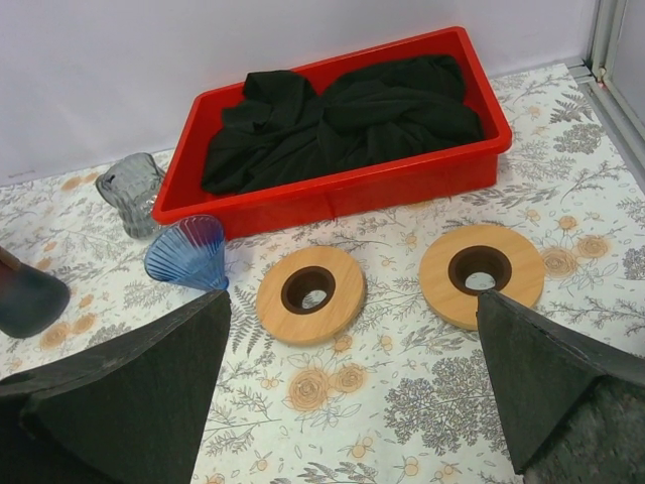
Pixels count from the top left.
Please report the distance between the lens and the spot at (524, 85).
The photo places the spot at (524, 85) at a depth of 62.4 centimeters.
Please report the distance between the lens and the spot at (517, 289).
The photo places the spot at (517, 289) at a depth of 39.4 centimeters.
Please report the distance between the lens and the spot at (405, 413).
The photo places the spot at (405, 413) at a depth of 38.1 centimeters.
